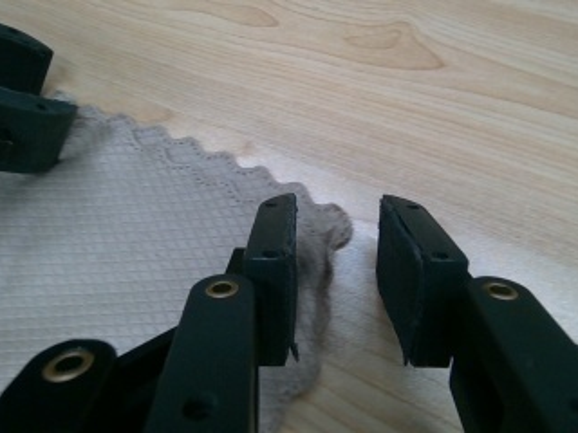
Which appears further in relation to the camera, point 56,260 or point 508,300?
point 56,260

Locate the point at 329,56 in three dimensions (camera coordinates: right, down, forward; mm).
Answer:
(16, -61, 148)

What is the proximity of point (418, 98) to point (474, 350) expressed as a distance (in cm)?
9.8

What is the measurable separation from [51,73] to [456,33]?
15.8 centimetres

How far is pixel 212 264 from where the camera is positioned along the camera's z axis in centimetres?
11.3

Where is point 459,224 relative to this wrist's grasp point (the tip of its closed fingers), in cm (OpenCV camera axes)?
(3.7, -0.4, 0.2)

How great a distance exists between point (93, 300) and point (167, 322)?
2.5 cm

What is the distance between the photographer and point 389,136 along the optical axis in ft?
0.427

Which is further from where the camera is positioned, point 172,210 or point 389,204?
point 172,210

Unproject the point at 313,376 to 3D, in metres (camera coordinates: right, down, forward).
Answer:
(0.006, 0.041, 0.100)

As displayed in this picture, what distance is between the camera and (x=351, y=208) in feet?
0.392

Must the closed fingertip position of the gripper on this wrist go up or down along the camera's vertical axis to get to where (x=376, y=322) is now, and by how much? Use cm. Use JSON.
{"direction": "down", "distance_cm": 2.2}

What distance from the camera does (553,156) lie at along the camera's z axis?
12.2 cm

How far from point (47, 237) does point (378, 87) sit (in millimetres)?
120

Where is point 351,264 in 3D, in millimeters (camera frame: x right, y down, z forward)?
(18, 14, 112)

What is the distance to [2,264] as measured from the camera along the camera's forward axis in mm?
121

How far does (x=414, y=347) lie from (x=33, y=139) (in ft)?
0.398

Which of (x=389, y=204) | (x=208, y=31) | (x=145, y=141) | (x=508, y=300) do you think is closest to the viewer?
(x=508, y=300)

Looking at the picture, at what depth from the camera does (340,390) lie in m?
0.098

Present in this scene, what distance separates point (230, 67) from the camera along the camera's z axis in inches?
5.89

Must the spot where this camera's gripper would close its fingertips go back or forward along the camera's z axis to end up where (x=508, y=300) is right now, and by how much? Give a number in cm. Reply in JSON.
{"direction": "back", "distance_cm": 4.8}

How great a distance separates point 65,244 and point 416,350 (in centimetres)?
10.6

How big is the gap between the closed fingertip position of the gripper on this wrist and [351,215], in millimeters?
11

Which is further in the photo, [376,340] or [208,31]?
[208,31]

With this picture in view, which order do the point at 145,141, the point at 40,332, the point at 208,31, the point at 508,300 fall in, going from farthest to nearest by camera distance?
the point at 208,31, the point at 145,141, the point at 40,332, the point at 508,300

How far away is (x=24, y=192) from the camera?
132 millimetres

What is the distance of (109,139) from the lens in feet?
0.456
